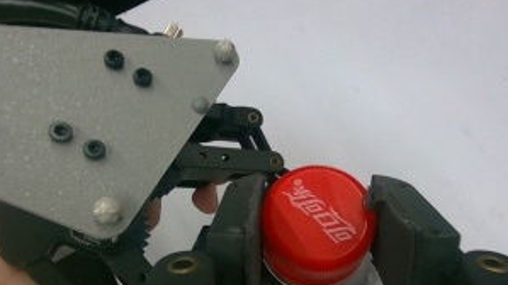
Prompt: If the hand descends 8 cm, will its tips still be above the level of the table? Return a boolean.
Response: True.

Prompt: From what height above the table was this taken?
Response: About 28.6 cm.

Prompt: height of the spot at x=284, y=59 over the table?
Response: About 0.0 cm.

